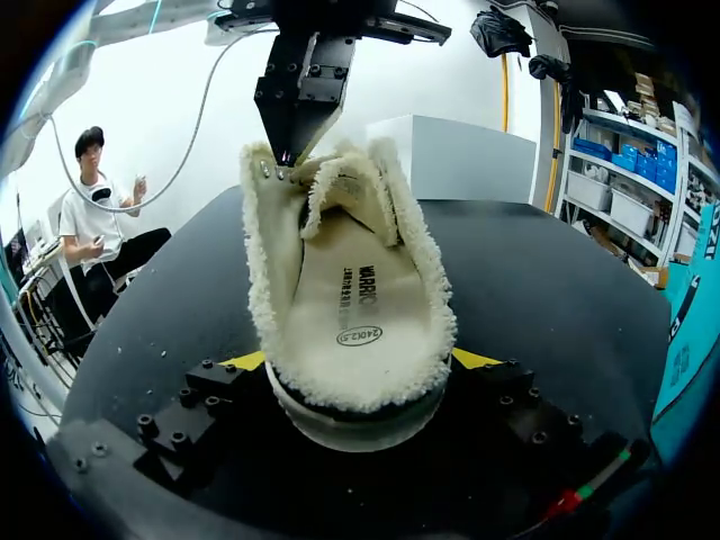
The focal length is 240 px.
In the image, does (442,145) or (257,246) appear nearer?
(257,246)

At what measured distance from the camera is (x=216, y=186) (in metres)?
1.272

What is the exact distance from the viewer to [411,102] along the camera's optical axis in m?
1.234

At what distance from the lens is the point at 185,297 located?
0.152 meters

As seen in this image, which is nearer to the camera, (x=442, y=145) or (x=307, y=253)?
(x=307, y=253)

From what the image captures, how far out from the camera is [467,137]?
32.3 centimetres

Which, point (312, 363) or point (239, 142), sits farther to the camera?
point (239, 142)

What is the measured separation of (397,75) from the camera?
112.5cm

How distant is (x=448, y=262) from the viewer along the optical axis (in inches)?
7.81

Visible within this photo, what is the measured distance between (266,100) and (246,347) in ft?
0.429

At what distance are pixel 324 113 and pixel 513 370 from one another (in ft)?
0.431

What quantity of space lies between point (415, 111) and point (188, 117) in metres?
1.483

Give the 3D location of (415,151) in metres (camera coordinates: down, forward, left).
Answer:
(-0.181, 0.327, -0.079)

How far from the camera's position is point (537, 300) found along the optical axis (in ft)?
0.487

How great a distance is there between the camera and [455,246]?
22.6cm

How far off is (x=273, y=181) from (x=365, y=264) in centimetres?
7.5

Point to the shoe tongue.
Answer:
(339, 186)

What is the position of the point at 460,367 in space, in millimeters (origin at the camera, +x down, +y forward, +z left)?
(39, 81, -38)
